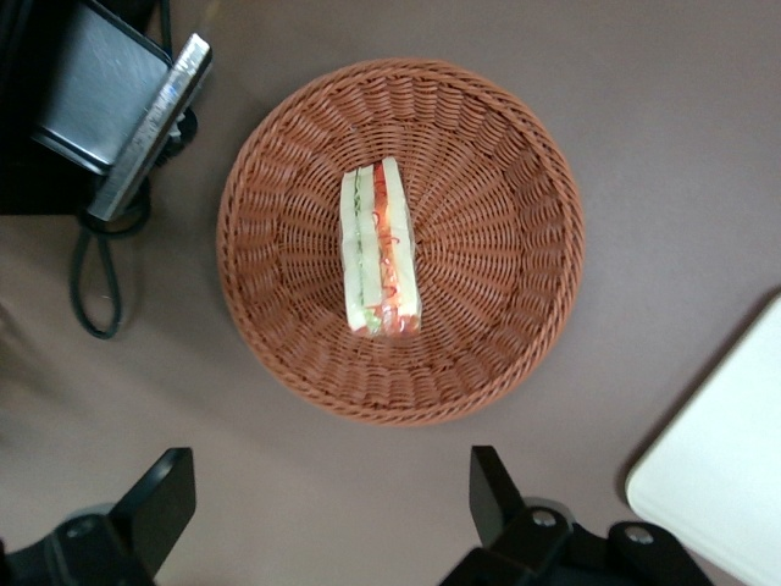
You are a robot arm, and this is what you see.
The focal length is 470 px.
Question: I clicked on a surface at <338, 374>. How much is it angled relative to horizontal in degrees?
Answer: 57°

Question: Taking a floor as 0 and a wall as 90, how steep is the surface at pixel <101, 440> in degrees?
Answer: 0°

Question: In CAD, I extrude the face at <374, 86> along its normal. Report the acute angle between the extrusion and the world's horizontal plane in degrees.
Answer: 34°

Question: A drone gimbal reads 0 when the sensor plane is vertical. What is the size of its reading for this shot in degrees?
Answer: 80°

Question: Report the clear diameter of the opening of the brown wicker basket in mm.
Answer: 273 mm

